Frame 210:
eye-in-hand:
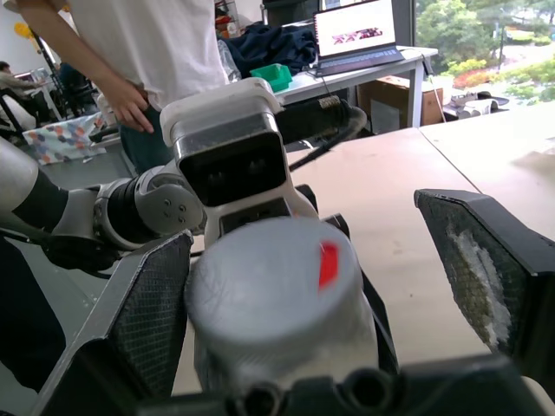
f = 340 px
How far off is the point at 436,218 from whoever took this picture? 8.9 centimeters, roughly.
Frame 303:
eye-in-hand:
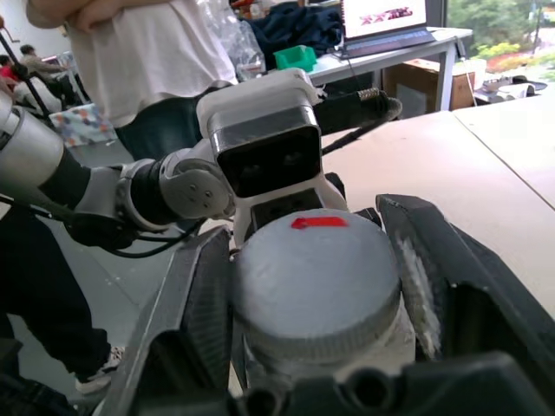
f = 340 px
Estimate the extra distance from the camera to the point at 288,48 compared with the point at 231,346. The point at 288,48 sits 117.9 centimeters further back.
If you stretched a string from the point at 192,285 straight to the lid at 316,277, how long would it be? Looks like 3.0 centimeters.
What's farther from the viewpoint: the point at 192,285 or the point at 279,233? The point at 279,233, I'd say.
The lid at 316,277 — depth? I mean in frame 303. 8.5 centimeters from the camera.
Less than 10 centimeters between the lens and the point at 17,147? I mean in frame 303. no
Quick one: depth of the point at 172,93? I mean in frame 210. I'd say 88.5 centimeters.
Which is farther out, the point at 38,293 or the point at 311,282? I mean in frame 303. The point at 38,293 is further.
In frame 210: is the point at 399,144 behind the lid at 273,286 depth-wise yes
